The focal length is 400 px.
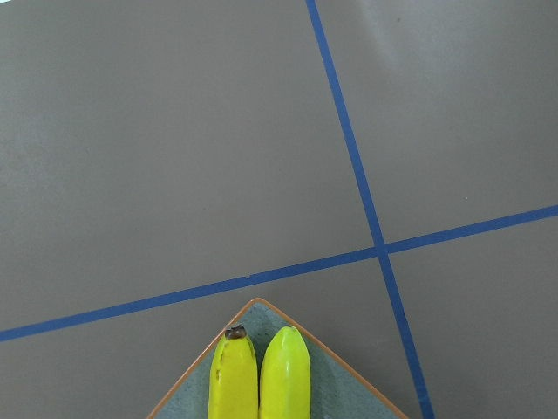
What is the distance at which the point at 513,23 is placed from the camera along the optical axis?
451mm

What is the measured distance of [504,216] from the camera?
0.402m

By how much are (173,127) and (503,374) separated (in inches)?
16.18

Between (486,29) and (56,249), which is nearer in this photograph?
(56,249)

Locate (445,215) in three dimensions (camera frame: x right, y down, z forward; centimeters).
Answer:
(16.6, 0.4, 40.6)

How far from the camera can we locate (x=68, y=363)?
39.4 centimetres

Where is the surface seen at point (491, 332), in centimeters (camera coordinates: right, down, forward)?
(19.9, 11.3, 37.8)

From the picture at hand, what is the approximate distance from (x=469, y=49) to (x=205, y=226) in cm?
34.8

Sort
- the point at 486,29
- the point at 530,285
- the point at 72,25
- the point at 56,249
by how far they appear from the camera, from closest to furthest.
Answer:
the point at 530,285 < the point at 56,249 < the point at 486,29 < the point at 72,25

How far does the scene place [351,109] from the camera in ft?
1.439

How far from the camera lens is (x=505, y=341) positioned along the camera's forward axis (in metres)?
0.375

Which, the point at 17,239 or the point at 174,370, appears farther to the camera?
the point at 17,239

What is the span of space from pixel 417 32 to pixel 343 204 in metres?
0.218

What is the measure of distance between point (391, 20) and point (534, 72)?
0.164m

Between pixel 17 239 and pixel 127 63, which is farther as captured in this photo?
pixel 127 63

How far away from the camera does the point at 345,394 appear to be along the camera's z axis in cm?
32.7

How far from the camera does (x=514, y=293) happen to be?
0.385 metres

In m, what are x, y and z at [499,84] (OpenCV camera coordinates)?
(0.237, -0.137, 0.435)

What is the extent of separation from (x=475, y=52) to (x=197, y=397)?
1.467 ft

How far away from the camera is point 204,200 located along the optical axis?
1.395 ft

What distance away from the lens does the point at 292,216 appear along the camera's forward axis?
0.416 m

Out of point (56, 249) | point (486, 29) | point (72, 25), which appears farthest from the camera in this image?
point (72, 25)

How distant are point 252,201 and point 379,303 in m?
0.162
